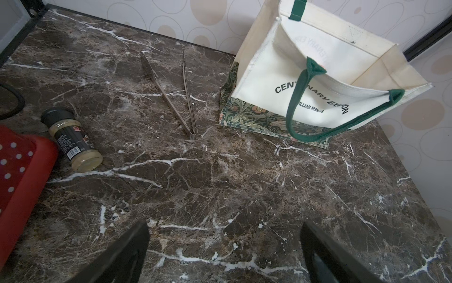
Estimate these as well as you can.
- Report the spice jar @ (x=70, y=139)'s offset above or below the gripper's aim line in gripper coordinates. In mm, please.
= down by 22
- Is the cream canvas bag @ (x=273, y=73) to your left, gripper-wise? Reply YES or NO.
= NO
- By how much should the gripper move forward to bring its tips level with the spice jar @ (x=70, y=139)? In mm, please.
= 159
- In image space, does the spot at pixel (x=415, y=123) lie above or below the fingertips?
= above
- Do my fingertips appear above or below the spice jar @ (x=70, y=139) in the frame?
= below
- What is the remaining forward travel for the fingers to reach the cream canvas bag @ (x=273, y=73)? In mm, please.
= 242
